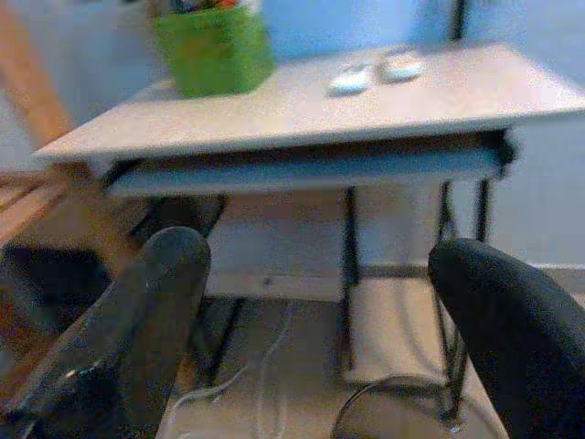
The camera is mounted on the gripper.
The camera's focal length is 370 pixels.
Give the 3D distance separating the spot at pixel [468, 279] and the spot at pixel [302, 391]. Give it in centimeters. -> I get 88.7 centimeters.
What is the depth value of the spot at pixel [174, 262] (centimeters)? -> 8.1 centimeters or so.
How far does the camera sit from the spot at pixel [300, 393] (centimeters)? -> 87.5 centimeters, roughly.
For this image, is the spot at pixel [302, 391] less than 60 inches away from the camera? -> yes
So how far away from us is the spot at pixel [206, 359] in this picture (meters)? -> Looks like 0.889 meters.
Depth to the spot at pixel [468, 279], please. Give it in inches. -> Depth: 3.4 inches.
